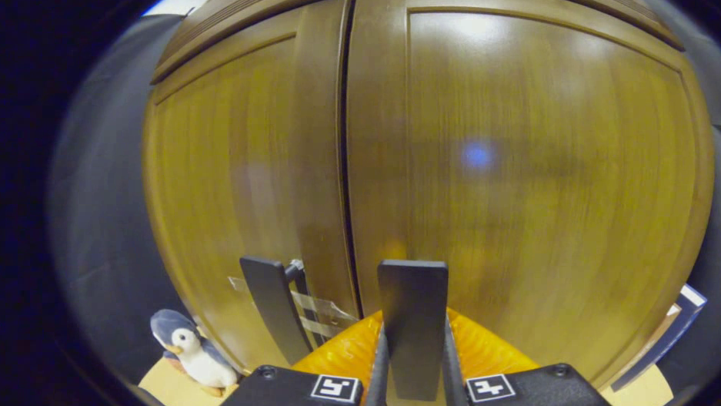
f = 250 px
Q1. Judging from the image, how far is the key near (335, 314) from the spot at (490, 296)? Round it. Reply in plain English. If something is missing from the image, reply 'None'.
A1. None

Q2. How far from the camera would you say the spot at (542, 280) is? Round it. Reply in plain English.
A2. The camera sees the spot at (542, 280) at a depth of 5 in.

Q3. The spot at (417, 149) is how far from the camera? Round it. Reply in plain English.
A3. The range from the camera to the spot at (417, 149) is 5 in.

